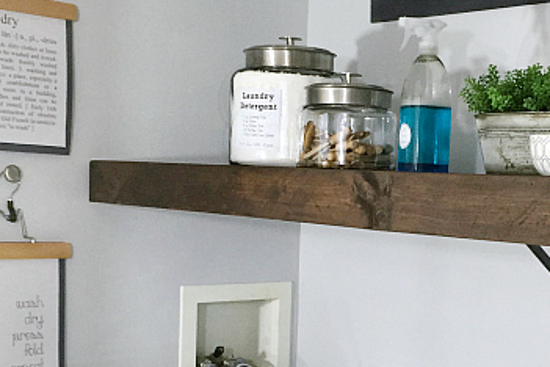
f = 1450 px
Question: Pick the farther one: the white outlet box @ (235, 333) or the glass jar with metal lid @ (273, 101).
Answer: white outlet box

Question: Pick the farther one: the framed printable print @ (11, 71) or the point at (322, 309).
Answer: point at (322, 309)

Question: Pick the farther one: the white textured planter @ (516, 138) or the point at (71, 308).
Answer: point at (71, 308)

Question: Can you tell how far the blue spray bottle @ (425, 102) is from the camera in cm? Leave out the unit.
Answer: 247

Question: In three-dimensional space, how far apart are the point at (271, 55) and the white textured planter @ (516, 138) in cm? Leave out the unit.
Answer: 53

Question: How far do you reckon the blue spray bottle @ (425, 102) is from the framed printable print @ (11, 71) in cm? Leave out the unit.
Answer: 73

Question: Along the viewing direction, how far away is the point at (271, 55) in cm? Leave out the unit.
Answer: 255

Question: Report the depth value at the point at (159, 220). Measure in cm. Leave out the unit.
Answer: 279

